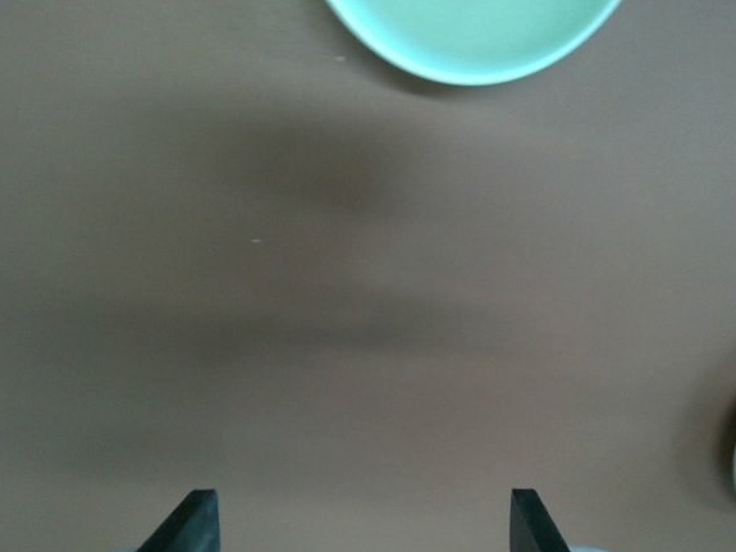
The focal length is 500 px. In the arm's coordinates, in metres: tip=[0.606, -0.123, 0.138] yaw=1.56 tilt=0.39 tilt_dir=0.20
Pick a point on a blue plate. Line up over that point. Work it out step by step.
Blue plate: pixel (448, 41)
Where the gripper would land: (357, 305)
Error right in the picture ≈ 0.050 m
Error up in the picture ≈ 0.139 m
Picture right, in the arm's axes = (cos(yaw), sin(yaw)) = (cos(1.56), sin(1.56)) = (0.011, 1.000)
Picture up, in the arm's axes = (-sin(yaw), cos(yaw)) = (-1.000, 0.011)
Move = error right · picture right + error up · picture up = 0.050 · (0.011, 1.000) + 0.139 · (-1.000, 0.011) = (-0.138, 0.052) m
Target = tip + move = (0.606, -0.123) + (-0.138, 0.052) = (0.468, -0.071) m
Distance to move = √((-0.138)² + 0.052²) = 0.147 m
Lined up already (within 0.02 m)? 0.147 ≥ 0.02, so no
